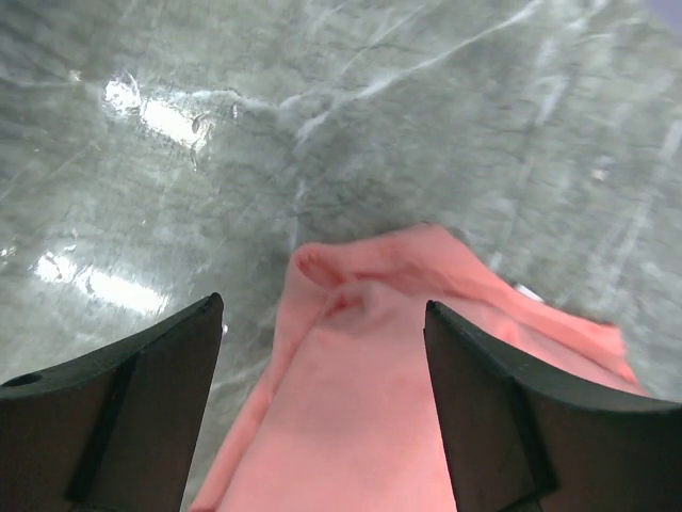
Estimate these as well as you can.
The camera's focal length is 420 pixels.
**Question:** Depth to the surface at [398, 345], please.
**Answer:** 21.6 centimeters

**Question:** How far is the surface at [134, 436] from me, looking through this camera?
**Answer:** 8.7 centimeters

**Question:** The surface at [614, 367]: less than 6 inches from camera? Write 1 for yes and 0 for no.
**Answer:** 0

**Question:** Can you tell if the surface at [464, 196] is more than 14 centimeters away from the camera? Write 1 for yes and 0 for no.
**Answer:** 1

